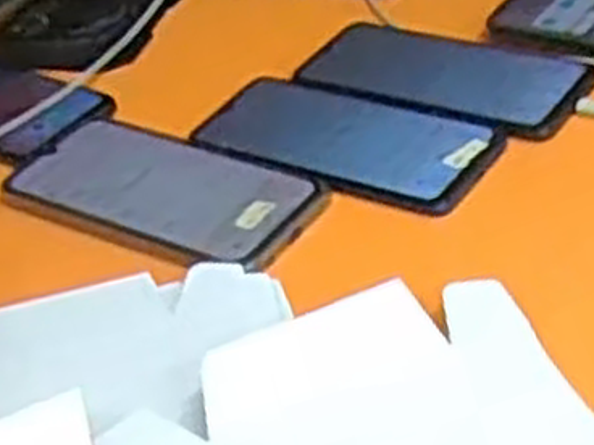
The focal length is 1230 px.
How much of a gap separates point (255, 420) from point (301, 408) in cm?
1.8

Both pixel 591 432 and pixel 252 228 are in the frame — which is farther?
pixel 252 228

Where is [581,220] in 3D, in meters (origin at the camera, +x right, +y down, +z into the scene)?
(0.138, -0.001, 0.587)

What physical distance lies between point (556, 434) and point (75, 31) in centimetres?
47.3

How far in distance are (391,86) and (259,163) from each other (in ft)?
0.322

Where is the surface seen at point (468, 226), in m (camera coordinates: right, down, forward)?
(0.084, 0.002, 0.598)

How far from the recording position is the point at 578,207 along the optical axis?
1.952ft

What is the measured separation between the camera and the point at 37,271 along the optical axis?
0.603m

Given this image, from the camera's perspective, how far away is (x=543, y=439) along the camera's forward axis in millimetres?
465

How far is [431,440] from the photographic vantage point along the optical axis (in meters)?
0.471

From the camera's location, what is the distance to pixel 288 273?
0.590 metres

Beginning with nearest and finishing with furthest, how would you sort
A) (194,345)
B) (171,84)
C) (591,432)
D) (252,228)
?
(591,432) → (194,345) → (252,228) → (171,84)

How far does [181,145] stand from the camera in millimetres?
669

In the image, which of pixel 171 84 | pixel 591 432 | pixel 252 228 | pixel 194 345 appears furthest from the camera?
pixel 171 84

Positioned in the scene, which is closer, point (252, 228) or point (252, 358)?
point (252, 358)

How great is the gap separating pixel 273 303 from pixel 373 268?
0.177 feet

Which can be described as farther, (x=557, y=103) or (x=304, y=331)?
(x=557, y=103)

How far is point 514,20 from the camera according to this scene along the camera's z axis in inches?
28.61

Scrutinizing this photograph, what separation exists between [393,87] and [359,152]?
66 mm

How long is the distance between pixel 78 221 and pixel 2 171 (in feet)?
0.258

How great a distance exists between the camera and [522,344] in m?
0.500

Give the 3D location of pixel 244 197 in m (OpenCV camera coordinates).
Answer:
(-0.027, -0.013, 0.627)

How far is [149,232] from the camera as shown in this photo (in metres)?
0.613
